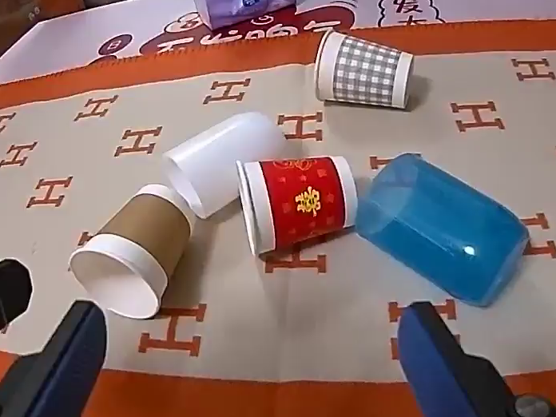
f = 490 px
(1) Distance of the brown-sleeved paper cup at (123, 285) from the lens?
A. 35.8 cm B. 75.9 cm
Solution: A
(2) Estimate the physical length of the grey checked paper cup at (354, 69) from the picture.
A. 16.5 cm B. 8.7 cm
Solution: B
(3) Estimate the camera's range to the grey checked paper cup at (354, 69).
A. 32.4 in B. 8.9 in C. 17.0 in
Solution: C
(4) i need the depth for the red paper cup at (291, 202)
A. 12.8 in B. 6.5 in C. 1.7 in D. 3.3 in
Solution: A
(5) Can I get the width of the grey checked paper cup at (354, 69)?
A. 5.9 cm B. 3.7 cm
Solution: A
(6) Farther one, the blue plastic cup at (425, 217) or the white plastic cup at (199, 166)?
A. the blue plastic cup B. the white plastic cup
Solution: B
